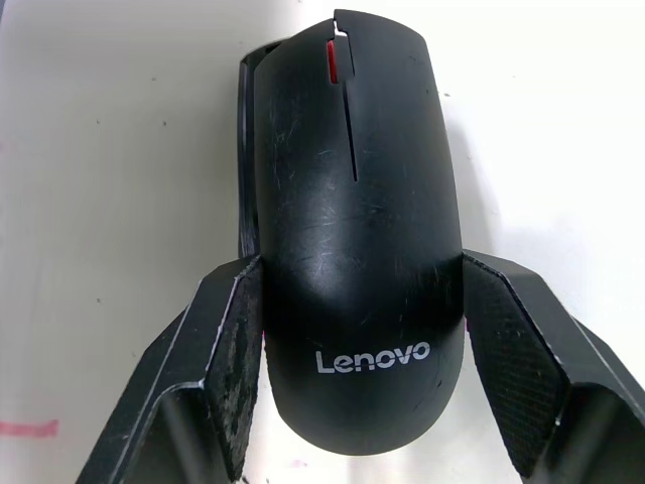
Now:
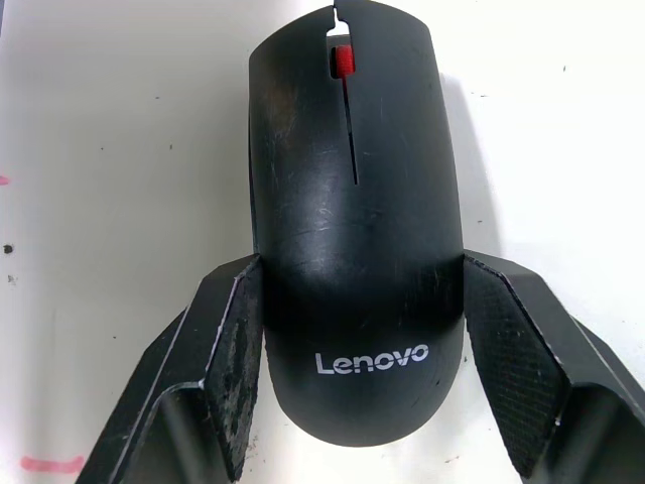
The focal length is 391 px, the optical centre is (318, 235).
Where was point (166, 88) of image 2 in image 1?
[164, 75]
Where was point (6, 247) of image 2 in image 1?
out of view
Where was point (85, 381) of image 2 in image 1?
[66, 343]
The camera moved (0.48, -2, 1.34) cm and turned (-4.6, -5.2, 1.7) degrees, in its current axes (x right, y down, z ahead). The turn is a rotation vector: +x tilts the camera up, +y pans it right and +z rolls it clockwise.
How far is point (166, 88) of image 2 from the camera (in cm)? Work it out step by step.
In image 1: (164, 75)
Lens distortion: small
Without the rotation = (164, 75) rotated by (4.6, 5.2, -1.7) degrees = (194, 47)
Parallax in y = 47 − 88 = -41 px
Pixels from centre = 47 − 235 = -188 px
Depth = (focal length × move down − pixels from centre × move ahead) / parallax = (391 × (-2) − (-188) × 1.34) / (-41) = (-782 − (-251.92)) / (-41) = -530.08 / (-41) = 12.9 cm
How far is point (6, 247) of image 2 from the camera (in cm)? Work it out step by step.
In image 1: out of view, so can't triangulate
Estimated depth ≈ 13.1 cm
